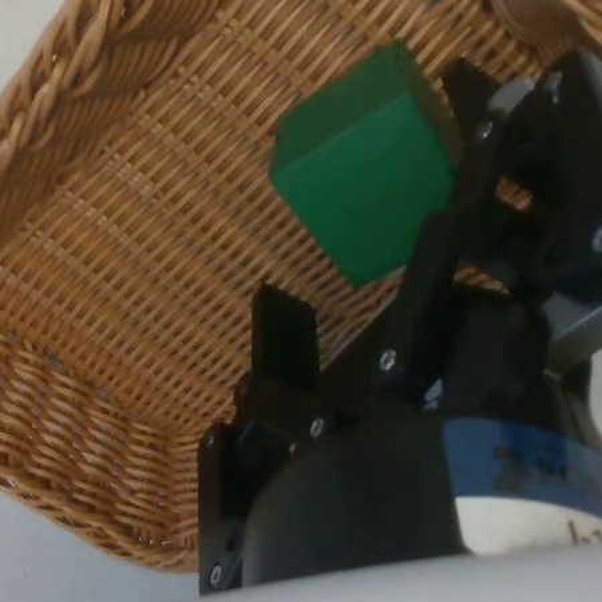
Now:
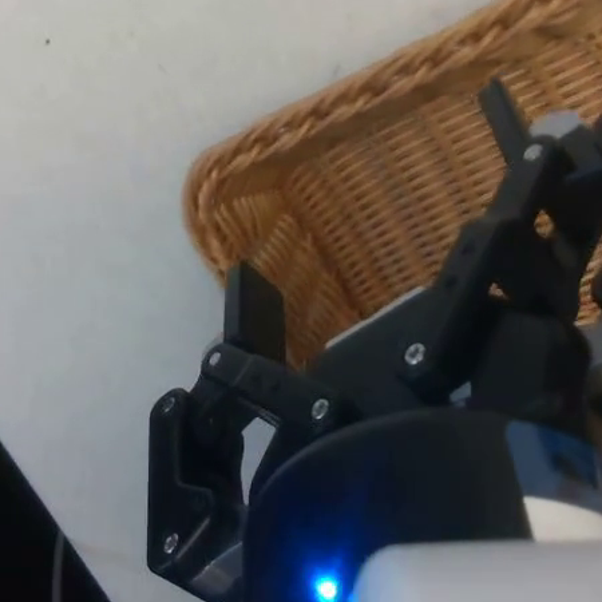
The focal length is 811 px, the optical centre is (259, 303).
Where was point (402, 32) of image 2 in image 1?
hidden
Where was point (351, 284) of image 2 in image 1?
[90, 376]
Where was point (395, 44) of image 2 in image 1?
hidden
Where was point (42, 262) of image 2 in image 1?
out of view
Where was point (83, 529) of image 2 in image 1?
out of view
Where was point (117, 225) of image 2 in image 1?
out of view
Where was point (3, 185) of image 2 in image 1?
out of view
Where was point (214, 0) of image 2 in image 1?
out of view
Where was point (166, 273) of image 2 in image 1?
out of view
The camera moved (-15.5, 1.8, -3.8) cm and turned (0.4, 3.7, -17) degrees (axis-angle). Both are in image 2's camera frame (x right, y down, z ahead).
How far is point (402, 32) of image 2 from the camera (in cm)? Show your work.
Same point in image 1: hidden, so can't triangulate
Estimated depth ≈ 35.3 cm
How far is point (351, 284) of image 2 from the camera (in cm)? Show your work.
Same point in image 1: (90, 376)
Lens distortion: small
Without the rotation = (90, 376) rotated by (-0.4, -3.7, 17) degrees = (20, 322)
Parallax in x = 20 - 351 = -331 px
Pixels from centre = 20 - 259 = -239 px
Depth = (focal length · move right - pixels from centre · move ahead) / parallax = (811 · (-15.5) - (-239) · (-3.8)) / (-331) = (-12570.5 - 908.2) / (-331) = -13478.7 / (-331) = 40.7 cm
